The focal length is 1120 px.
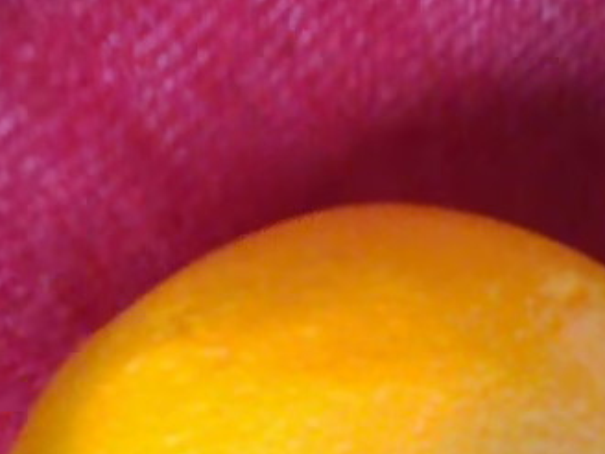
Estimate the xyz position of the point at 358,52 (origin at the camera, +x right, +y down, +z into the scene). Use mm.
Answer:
(7, -21, 138)

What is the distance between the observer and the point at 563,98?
14.1cm

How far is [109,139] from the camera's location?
0.461 feet

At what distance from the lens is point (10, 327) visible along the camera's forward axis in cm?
14.7

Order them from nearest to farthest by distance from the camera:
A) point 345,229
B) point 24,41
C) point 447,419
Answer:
point 447,419 → point 345,229 → point 24,41

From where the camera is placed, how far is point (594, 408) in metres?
0.081

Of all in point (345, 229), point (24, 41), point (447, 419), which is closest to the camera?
point (447, 419)

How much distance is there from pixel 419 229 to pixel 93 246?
0.196 feet

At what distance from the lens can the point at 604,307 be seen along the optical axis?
0.092 meters

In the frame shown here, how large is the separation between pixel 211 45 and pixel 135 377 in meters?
0.061

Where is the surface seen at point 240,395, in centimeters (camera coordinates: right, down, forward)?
(-0.5, 1.2, 8.2)

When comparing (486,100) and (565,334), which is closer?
(565,334)

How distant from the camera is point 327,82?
139 millimetres

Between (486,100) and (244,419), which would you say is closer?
(244,419)

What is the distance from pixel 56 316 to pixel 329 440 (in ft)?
0.253

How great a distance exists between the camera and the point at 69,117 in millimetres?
140

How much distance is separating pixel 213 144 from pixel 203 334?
0.057 meters

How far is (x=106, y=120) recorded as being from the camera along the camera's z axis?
140 millimetres

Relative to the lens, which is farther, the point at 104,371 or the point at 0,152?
the point at 0,152

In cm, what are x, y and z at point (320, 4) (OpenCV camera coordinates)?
(0.2, -2.7, 13.7)

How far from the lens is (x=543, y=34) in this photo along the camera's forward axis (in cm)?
13.8

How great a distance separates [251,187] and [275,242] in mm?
44
